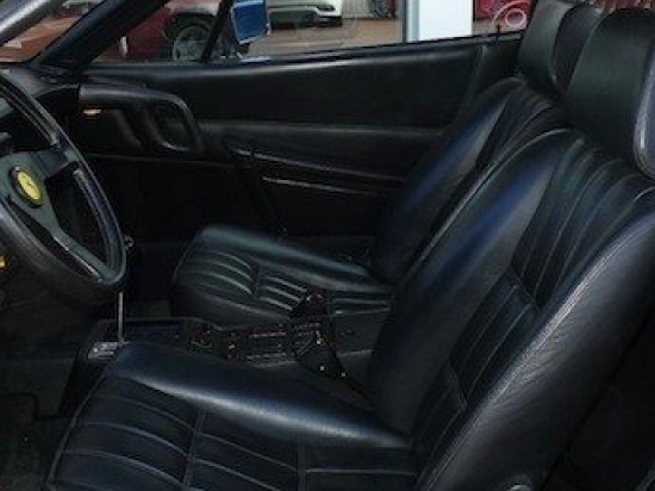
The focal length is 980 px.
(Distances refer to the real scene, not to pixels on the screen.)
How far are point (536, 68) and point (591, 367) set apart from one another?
1087 mm

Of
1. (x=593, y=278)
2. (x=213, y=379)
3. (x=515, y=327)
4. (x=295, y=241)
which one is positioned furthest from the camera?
(x=295, y=241)

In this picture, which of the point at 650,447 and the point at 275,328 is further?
the point at 275,328

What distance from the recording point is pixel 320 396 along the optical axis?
6.33 ft

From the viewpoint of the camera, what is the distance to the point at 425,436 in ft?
5.58

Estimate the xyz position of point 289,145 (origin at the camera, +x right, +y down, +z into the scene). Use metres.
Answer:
(-0.13, -0.33, 3.31)

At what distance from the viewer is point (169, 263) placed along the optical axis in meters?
3.23

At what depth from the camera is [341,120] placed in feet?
10.9

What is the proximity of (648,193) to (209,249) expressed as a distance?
160 cm

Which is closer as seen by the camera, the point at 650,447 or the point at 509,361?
the point at 509,361

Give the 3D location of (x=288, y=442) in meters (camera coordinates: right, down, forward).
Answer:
(-0.07, 0.37, 1.81)

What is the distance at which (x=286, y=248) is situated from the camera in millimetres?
2811

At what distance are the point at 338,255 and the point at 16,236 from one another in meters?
1.49

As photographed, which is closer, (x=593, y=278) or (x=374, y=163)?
(x=593, y=278)

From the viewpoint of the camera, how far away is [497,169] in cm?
195

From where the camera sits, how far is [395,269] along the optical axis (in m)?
2.63

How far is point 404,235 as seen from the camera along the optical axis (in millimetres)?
2583

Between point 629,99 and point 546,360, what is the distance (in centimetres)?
42

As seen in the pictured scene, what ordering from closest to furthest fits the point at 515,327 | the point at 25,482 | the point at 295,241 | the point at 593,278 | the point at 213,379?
1. the point at 593,278
2. the point at 515,327
3. the point at 213,379
4. the point at 25,482
5. the point at 295,241

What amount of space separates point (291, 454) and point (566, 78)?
904 millimetres

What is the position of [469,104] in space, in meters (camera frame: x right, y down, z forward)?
(0.44, -0.43, 3.06)

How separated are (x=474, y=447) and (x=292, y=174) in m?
2.05

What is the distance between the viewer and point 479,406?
4.44 ft
